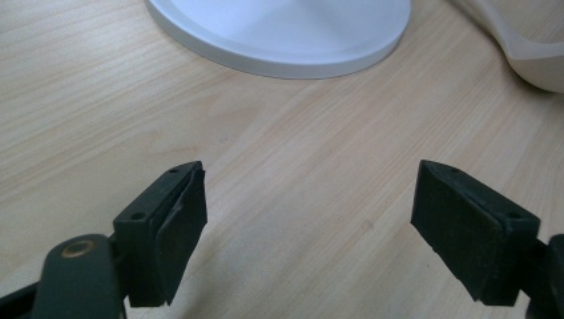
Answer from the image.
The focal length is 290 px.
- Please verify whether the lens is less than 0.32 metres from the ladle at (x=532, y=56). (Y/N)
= Y
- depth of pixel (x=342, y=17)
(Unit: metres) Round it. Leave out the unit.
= 0.21
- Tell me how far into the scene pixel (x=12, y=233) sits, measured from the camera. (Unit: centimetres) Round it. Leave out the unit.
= 12
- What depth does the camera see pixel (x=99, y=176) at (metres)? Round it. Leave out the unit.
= 0.14
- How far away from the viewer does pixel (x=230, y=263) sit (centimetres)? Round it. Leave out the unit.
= 13
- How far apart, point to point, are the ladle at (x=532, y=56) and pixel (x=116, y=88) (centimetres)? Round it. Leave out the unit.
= 27
